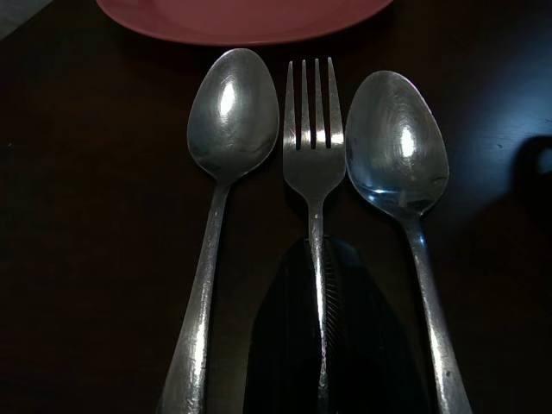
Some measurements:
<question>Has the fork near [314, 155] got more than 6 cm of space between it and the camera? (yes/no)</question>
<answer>yes</answer>
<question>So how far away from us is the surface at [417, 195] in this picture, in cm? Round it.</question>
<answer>approx. 12 cm</answer>
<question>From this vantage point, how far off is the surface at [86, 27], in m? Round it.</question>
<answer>approx. 0.21 m</answer>
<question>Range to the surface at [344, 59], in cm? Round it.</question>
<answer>approx. 17 cm</answer>
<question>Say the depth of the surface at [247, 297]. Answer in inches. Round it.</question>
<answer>approx. 4 in</answer>
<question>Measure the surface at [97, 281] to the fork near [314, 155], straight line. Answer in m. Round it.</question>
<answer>approx. 0.08 m</answer>
